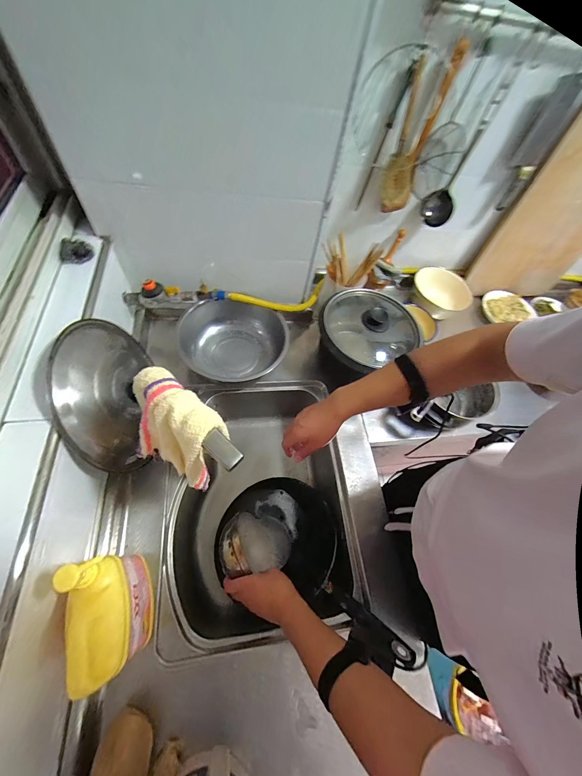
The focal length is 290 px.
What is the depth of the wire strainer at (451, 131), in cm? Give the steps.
Endpoints: (493, 39), (417, 199)
Physical size ≈ 40.0 cm
Apparent size = √((493 − 417)² + (199 − 39)²) = 177 px
Distance from the camera = focal length × physical size ÷ apparent size = 290 × 40.0 ÷ 177 = 65.5 cm
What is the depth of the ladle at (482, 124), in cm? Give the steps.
Endpoints: (543, 37), (427, 224)
Physical size ≈ 51.9 cm
Apparent size = √((543 − 427)² + (224 − 37)²) = 220 px
Distance from the camera = focal length × physical size ÷ apparent size = 290 × 51.9 ÷ 220 = 68.4 cm
